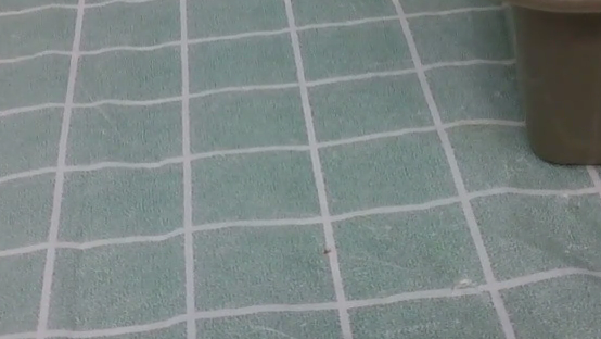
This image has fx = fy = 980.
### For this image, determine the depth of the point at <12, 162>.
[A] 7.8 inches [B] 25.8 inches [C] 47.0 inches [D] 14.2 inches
D

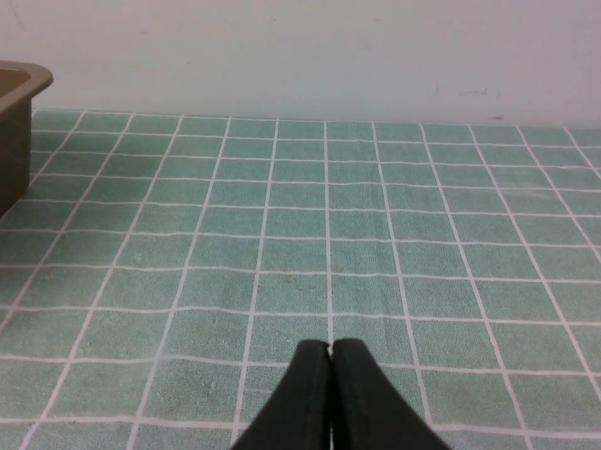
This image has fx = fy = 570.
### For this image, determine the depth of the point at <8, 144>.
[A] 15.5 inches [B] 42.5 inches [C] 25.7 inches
A

